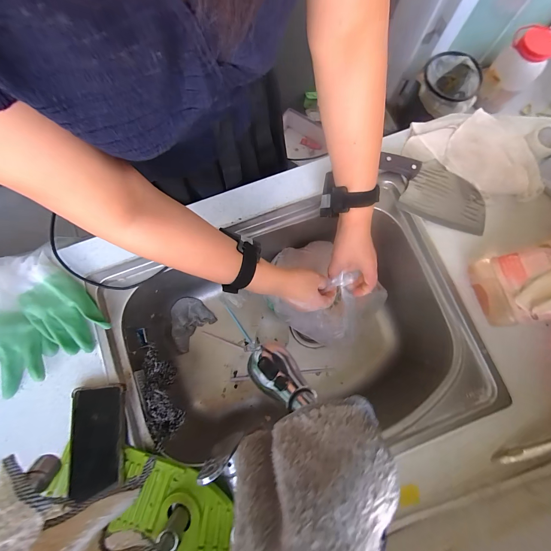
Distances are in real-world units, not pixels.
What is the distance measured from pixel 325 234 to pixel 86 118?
460 millimetres

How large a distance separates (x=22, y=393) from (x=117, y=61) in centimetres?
51.0

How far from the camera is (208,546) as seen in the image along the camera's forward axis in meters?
0.38

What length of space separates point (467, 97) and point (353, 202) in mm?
1090

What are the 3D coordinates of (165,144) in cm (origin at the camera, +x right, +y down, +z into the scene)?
(-9.4, -11.3, 23.8)

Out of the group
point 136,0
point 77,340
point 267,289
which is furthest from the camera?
point 77,340

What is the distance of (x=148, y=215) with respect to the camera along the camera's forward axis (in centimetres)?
27.8

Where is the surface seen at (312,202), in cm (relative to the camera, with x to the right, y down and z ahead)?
(6.4, -12.7, 48.5)

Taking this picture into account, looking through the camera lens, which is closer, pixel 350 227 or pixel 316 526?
pixel 316 526

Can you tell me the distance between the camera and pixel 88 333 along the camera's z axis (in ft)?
1.46

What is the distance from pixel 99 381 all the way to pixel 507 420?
0.65 meters

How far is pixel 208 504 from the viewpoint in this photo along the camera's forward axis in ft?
1.25

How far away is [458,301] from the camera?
1.499 feet

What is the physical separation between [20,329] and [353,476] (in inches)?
20.03

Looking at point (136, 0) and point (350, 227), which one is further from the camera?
point (350, 227)

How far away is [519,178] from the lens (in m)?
0.46

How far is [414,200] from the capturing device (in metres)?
0.48

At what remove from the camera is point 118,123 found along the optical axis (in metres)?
0.19

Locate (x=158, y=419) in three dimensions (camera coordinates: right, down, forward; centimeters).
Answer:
(-18.1, 22.2, 42.6)

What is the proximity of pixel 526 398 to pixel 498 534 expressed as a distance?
20.8 cm

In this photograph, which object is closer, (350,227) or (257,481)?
(257,481)

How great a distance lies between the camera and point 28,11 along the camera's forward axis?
0.423ft

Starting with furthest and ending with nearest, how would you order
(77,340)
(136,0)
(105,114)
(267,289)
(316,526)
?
(77,340) > (267,289) > (105,114) > (136,0) > (316,526)
